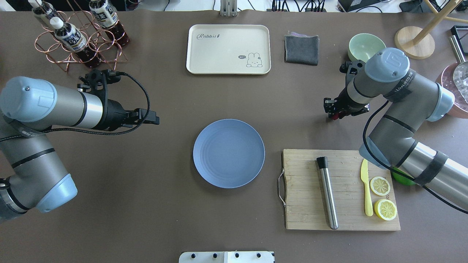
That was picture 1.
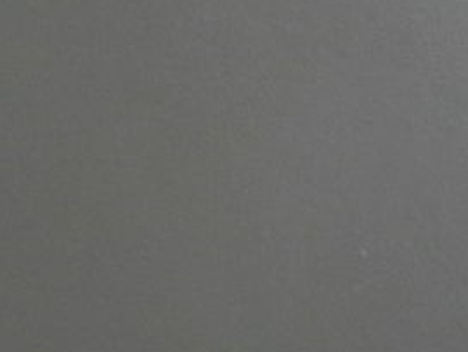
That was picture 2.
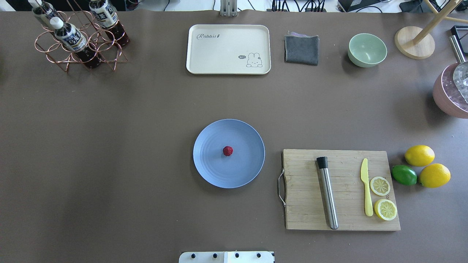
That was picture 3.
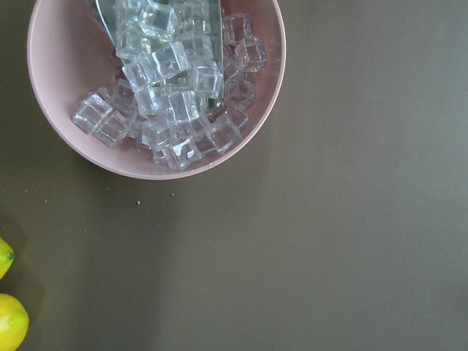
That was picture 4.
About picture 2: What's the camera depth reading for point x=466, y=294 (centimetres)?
16.8cm
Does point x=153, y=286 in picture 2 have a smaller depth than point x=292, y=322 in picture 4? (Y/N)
Y
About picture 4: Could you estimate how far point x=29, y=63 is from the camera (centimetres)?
26.0cm
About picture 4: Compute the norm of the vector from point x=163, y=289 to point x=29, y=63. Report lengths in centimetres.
24.9cm
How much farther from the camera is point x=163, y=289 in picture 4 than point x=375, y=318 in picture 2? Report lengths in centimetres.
19.3cm
